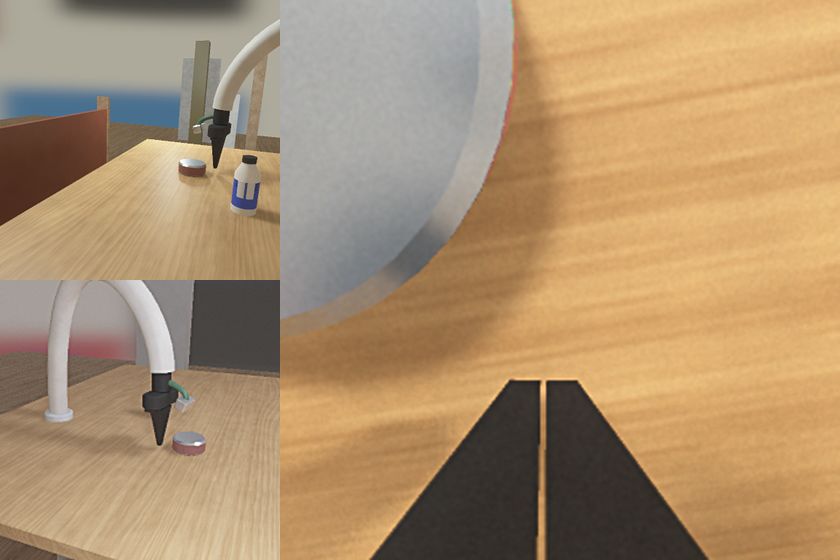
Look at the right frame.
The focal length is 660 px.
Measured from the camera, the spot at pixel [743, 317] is 13 cm away.
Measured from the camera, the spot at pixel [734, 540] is 15 cm away.
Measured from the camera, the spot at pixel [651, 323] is 13 cm away.
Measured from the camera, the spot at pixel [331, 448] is 14 cm away.
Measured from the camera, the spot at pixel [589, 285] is 13 cm away.
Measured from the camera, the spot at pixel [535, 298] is 13 cm away.
